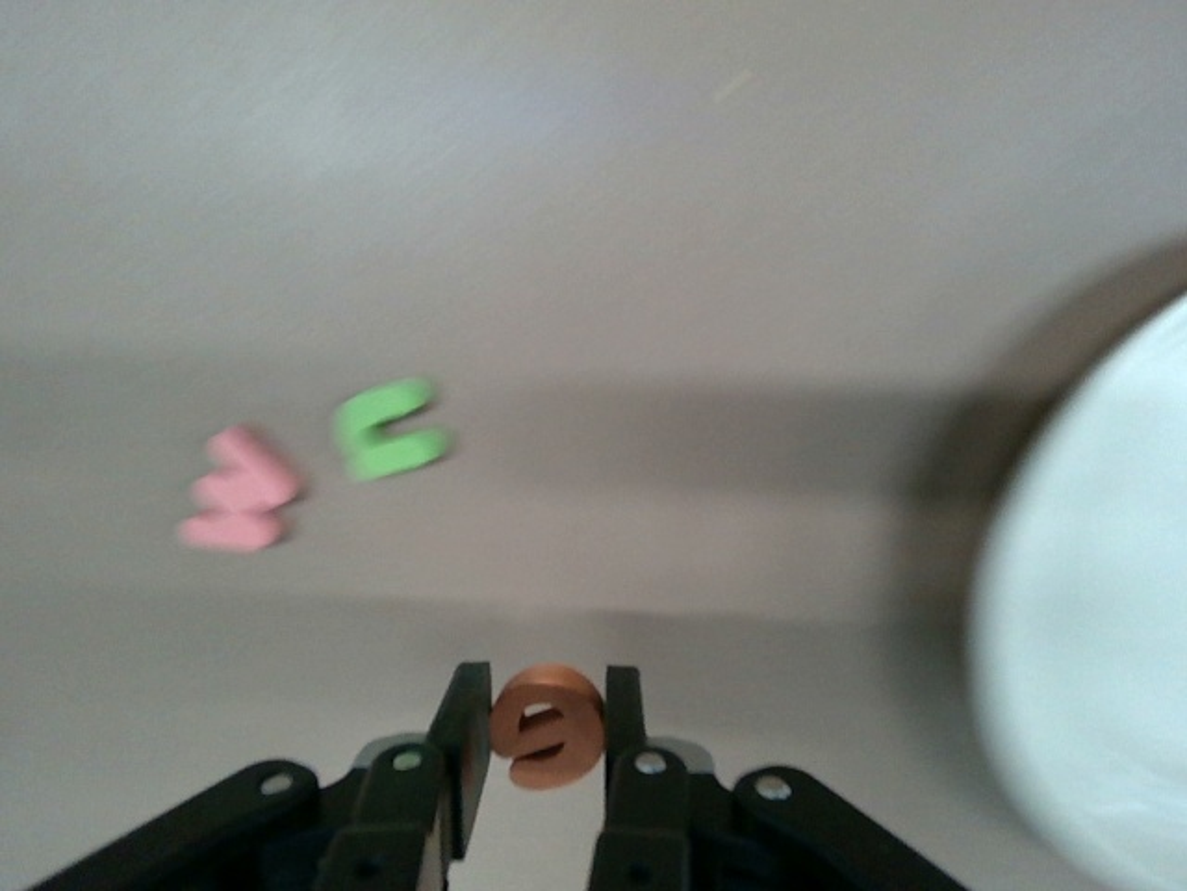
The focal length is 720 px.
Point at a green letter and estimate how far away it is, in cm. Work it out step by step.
Pixel: (360, 435)
Endpoints: (376, 386), (404, 473)
Size in the image = √((404 - 376)² + (473 - 386)²) = 91 px
True size ≈ 2.5 cm
Distance = focal length · true size / size in the image = 720 · 2.5 / 91 = 19.8 cm
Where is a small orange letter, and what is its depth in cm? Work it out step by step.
Pixel: (548, 724)
Endpoints: (548, 663), (548, 789)
Size in the image = 789 - 663 = 126 px
True size ≈ 2.8 cm
Distance = focal length · true size / size in the image = 720 · 2.8 / 126 = 16.0 cm
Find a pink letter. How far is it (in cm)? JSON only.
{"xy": [238, 492], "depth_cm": 19.9}
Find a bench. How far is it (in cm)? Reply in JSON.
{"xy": [594, 205], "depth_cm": 18.6}
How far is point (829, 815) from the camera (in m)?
0.103
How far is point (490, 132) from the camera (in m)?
0.182
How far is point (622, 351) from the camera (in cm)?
19.4
